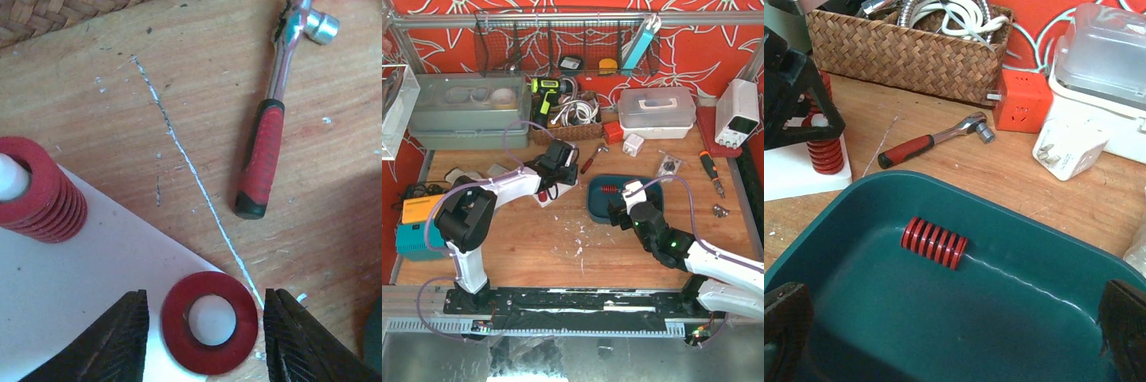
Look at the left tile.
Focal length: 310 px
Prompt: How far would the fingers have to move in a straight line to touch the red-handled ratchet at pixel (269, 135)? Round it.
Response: 10 centimeters

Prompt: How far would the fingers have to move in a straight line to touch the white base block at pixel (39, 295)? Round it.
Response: 9 centimeters

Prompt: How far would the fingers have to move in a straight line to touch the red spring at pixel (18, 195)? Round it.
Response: 7 centimeters

